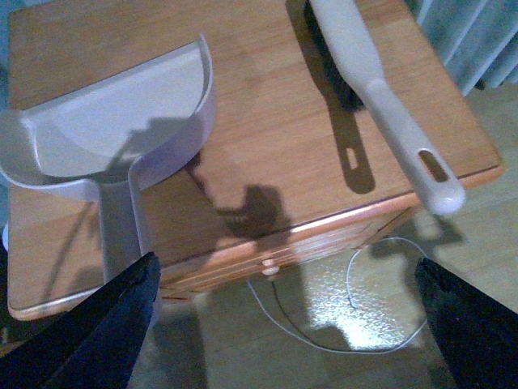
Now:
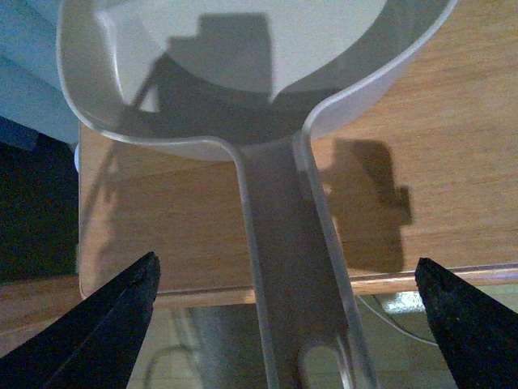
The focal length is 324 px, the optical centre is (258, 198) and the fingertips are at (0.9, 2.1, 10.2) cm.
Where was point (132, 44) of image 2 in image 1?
[47, 137]
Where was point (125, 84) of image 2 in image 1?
[42, 163]
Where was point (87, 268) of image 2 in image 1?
[14, 287]
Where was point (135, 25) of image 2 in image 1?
[49, 125]
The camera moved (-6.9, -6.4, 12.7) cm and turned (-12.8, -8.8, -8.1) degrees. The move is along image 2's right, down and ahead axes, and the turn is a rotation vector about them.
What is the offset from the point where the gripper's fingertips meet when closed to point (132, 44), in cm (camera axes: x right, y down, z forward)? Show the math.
Same point in image 1: (47, 137)
Lens distortion: small
Without the rotation = (47, 137) rotated by (12.8, 8.8, 8.1) degrees = (114, 40)
Shift in x = 114 - 132 = -18 px
Pixels from centre = 114 - 258 = -144 px
Depth = (focal length × move right - pixels from centre × move ahead) / shift = (324 × (-6.9) - (-144) × 12.7) / (-18) = (-2235.6 - (-1828.8)) / (-18) = -406.8 / (-18) = 22.6 cm
Right of the camera = (x - centre x) × depth / focal length = (132 - 258) × 22.6 / 324 = -8.8 cm
Down from the camera = (y - centre y) × depth / focal length = (44 - 198) × 22.6 / 324 = -10.7 cm
From the fingertips = (right, down, depth) - fingertips = (-8.8, -10.7, 22.6) - (0.9, 2.1, 10.2) = (-9.7, -12.8, 12.4) cm
Between the fingers? no
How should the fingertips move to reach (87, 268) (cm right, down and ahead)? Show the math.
Same point in image 1: (14, 287)
Lens distortion: small
Without the rotation = (14, 287) rotated by (12.8, 8.8, 8.1) degrees = (85, 180)
Shift in y = 180 - 268 = -88 px
Pixels from centre = 180 - 198 = -18 px
Depth = (focal length × move down - pixels from centre × move ahead) / shift = (324 × (-6.4) - (-18) × 12.7) / (-88) = (-2073.6 - (-228.6)) / (-88) = -1845 / (-88) = 21.0 cm
Right of the camera ≈ -11.3 cm
Down from the camera ≈ 4.5 cm
From the fingertips = (right, down, depth) - fingertips = (-11.3, 4.5, 21.0) - (0.9, 2.1, 10.2) = (-12.2, 2.4, 10.8) cm
Between the fingers? no
